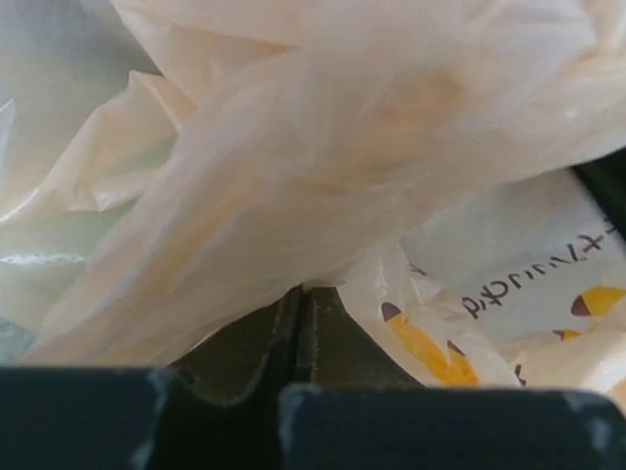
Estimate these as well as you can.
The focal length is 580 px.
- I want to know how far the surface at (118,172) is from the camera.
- 0.171 metres
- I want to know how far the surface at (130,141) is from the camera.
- 0.169 metres
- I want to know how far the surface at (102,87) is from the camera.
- 0.167 metres
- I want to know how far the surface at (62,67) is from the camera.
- 0.164 metres
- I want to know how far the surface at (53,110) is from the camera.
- 0.167 metres
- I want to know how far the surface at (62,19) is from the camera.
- 0.159 metres
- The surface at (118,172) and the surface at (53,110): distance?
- 0.025 metres
